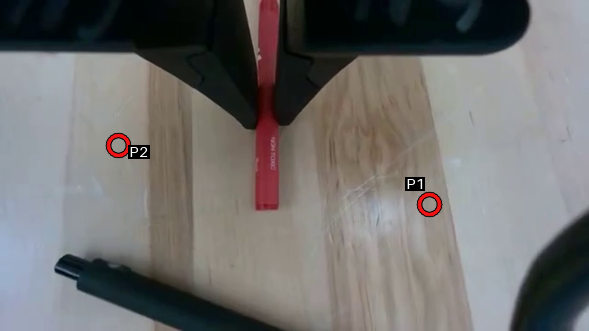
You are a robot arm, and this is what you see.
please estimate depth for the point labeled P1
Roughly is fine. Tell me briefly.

About 0.09 m from the camera.

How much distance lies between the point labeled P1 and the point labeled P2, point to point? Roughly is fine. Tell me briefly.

roughly 0.10 m

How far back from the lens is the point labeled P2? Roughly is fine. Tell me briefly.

0.09 m, roughly.

